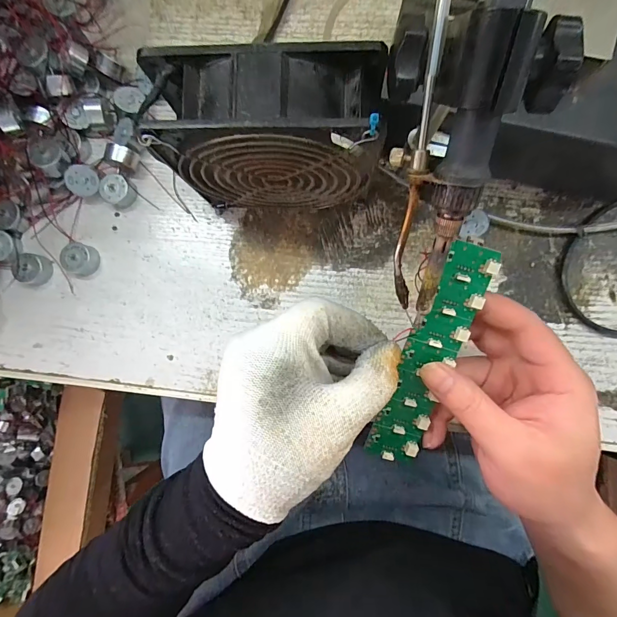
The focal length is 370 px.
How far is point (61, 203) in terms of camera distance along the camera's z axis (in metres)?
0.29

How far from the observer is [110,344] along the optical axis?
0.943ft

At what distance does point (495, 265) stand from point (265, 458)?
6.01 inches

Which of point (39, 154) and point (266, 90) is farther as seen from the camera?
point (39, 154)

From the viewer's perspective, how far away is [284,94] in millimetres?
170

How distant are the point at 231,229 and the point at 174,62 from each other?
0.13m

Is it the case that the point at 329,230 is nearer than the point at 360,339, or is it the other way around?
the point at 360,339

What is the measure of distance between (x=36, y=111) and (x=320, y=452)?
32.8cm

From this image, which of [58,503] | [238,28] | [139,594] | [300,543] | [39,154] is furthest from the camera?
[58,503]

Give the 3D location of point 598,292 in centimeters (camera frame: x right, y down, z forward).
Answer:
(21.5, -1.2, 27.0)

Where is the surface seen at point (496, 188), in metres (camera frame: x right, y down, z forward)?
(0.144, -0.092, 0.279)

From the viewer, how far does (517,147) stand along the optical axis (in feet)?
0.92

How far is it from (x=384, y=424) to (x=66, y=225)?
0.28 m

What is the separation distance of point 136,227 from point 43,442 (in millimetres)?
393

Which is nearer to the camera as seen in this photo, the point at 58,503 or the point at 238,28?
the point at 238,28

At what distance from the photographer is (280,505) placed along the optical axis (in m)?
0.18

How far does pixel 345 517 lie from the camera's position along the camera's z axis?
37.8 cm

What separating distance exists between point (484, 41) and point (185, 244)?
0.23 metres

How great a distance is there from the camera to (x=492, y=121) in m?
0.14

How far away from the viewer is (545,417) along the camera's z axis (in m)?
0.19

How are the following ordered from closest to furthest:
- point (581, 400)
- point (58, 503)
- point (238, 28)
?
point (581, 400) < point (238, 28) < point (58, 503)

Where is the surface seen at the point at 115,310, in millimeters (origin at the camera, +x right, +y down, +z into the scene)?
(-153, 1, 290)

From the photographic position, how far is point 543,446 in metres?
0.18
